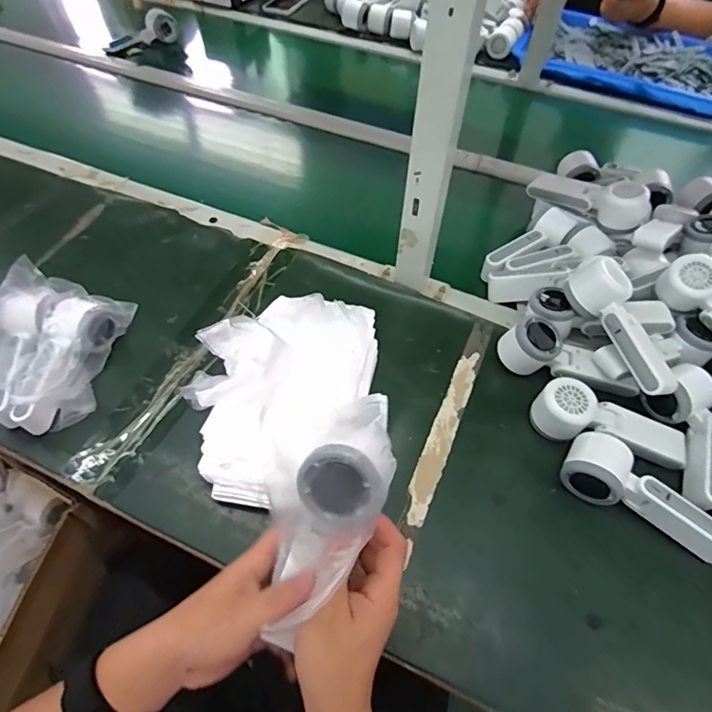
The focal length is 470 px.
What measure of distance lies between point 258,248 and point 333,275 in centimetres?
13.5

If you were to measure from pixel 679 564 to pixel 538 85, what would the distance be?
0.979m

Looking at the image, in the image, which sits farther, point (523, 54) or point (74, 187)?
point (523, 54)

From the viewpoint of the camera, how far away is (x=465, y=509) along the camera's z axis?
1.595 ft

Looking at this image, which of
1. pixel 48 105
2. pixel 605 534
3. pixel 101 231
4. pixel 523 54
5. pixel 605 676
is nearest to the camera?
pixel 605 676

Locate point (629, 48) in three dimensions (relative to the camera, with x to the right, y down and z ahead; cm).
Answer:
(60.9, -68.6, 104.8)

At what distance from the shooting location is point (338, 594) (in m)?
0.319

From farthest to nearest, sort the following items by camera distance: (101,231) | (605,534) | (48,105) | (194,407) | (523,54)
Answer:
(48,105) > (523,54) > (101,231) > (194,407) > (605,534)

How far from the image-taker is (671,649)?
0.413m

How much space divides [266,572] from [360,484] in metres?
0.106

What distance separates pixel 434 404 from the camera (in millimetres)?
556

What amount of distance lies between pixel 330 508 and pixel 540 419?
0.303m

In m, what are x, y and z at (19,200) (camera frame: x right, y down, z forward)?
(-0.545, -0.252, 0.761)

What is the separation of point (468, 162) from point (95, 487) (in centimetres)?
76.3

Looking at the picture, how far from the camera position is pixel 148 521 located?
0.472 m

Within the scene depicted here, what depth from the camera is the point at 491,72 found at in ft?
3.458

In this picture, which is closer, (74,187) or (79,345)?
(79,345)

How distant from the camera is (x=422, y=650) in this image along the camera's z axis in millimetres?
415

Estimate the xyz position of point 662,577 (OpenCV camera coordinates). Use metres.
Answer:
(0.293, 0.211, 0.449)

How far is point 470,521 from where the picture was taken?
478mm

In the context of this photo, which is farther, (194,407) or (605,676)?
(194,407)

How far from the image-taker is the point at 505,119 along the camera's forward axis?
1.064 m

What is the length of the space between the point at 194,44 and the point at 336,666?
1.890m
